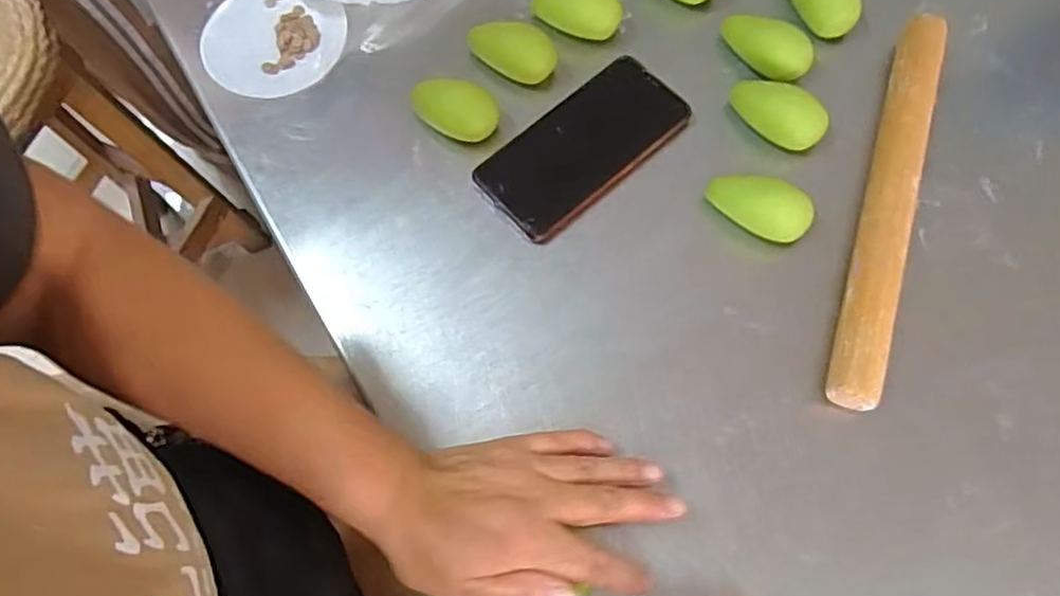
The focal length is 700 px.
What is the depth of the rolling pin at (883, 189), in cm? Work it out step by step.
Opposite edges: (928, 14), (847, 411)
Actual size parallel to the image plane ≈ 27.5 cm
Size in pixels = √((928 − 847)² + (411 − 14)²) = 405 px
Distance from the camera = focal length × actual size ÷ size in pixels = 700 × 27.5 ÷ 405 = 47.5 cm
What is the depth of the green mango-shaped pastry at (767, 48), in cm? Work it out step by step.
Opposite edges: (719, 31), (814, 62)
Actual size parallel to the image plane ≈ 7.5 cm
Size in pixels = √((814 − 719)² + (62 − 31)²) = 100 px
Distance from the camera = focal length × actual size ÷ size in pixels = 700 × 7.5 ÷ 100 = 52.5 cm
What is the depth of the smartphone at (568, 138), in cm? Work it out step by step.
Opposite edges: (500, 212), (661, 81)
Actual size parallel to the image plane ≈ 15.1 cm
Size in pixels = √((661 − 500)² + (212 − 81)²) = 208 px
Distance from the camera = focal length × actual size ÷ size in pixels = 700 × 15.1 ÷ 208 = 50.8 cm
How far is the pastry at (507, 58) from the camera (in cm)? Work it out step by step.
Opposite edges: (471, 28), (556, 71)
Actual size parallel to the image plane ≈ 7.2 cm
Size in pixels = √((556 − 471)² + (71 − 28)²) = 95 px
Distance from the camera = focal length × actual size ÷ size in pixels = 700 × 7.2 ÷ 95 = 53.1 cm
